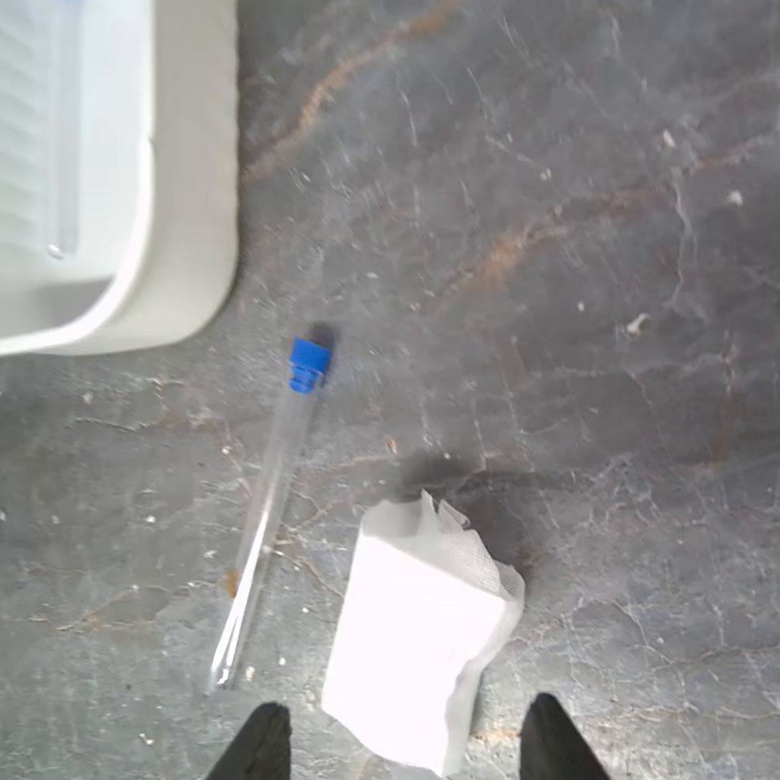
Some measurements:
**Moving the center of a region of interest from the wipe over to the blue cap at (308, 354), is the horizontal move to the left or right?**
left

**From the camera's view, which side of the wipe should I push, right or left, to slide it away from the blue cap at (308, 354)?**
left

